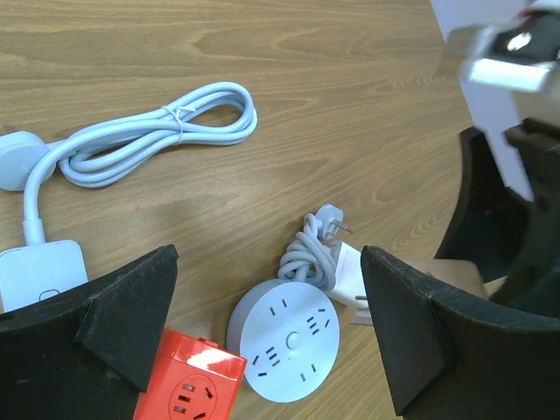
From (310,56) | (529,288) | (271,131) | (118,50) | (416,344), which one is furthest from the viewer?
(310,56)

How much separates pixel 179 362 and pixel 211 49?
0.944ft

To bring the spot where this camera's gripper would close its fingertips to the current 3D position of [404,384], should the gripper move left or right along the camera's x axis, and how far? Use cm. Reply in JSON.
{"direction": "right", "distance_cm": 4.2}

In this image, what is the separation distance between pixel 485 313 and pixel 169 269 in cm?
11.4

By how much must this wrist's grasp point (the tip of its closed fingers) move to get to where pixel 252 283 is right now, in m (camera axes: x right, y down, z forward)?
(-0.022, 0.047, 0.167)

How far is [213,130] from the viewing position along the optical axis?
0.993 feet

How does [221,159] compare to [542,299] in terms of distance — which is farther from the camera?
[221,159]

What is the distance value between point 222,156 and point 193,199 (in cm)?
5.3

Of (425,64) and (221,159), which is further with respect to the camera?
(425,64)

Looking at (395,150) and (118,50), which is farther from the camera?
(395,150)

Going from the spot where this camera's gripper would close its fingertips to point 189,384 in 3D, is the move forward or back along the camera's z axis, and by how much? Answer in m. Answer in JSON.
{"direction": "forward", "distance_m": 0.061}

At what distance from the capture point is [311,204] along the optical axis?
378mm

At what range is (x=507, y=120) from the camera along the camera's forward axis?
645 mm

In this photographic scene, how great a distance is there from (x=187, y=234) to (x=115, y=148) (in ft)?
0.29

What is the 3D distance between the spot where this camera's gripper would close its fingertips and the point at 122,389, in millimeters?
74

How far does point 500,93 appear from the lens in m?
0.64

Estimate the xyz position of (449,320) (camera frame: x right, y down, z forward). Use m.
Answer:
(0.036, 0.023, 0.073)

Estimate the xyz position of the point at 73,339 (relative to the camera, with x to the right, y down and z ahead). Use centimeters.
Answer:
(-4.8, 2.9, 7.8)

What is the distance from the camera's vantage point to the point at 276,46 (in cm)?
39.4

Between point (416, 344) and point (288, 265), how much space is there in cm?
22.1

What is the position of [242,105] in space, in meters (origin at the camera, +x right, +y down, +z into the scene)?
(-0.039, -0.106, 0.332)

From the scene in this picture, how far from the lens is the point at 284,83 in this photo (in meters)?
0.39

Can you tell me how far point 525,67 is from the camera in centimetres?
14.1

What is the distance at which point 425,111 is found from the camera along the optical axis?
22.24 inches

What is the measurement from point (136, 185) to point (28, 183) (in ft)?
0.24

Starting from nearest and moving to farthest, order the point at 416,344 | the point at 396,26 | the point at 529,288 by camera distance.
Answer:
the point at 416,344 < the point at 529,288 < the point at 396,26

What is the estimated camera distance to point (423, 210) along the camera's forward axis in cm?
50.5
